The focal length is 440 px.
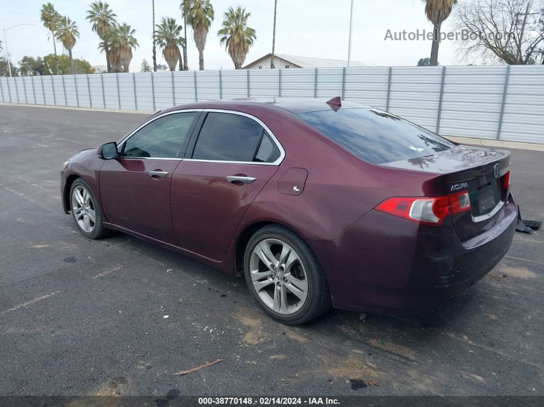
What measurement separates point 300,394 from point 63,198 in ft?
13.8

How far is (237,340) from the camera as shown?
3127 millimetres

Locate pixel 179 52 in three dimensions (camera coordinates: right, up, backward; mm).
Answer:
(-10250, 16604, -48094)

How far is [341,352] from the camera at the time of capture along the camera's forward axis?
2967mm

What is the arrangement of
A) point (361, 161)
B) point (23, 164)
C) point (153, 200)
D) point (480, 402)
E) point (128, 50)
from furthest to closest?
point (128, 50), point (23, 164), point (153, 200), point (361, 161), point (480, 402)

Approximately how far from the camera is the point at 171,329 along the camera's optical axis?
3.26 metres

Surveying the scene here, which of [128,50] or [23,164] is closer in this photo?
[23,164]

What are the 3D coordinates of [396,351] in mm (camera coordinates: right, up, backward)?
(850, -1013, -2986)

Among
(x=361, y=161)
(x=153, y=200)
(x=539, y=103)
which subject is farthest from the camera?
(x=539, y=103)

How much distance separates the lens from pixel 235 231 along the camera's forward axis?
345cm

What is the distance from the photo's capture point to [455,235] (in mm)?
2721

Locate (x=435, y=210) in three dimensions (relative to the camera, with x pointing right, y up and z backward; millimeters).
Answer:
(986, -40, -2629)

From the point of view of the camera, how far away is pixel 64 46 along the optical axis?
61781 mm

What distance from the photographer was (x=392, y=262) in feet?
8.79

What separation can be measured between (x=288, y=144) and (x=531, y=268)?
2825mm

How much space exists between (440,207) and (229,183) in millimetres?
1595

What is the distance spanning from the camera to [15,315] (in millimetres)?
3471

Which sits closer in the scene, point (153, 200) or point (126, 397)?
point (126, 397)

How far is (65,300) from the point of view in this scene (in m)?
3.72

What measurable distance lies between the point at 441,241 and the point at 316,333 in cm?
115

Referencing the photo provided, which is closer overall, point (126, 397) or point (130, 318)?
point (126, 397)

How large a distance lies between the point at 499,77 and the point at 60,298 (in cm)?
1675

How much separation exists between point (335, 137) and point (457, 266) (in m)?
1.21
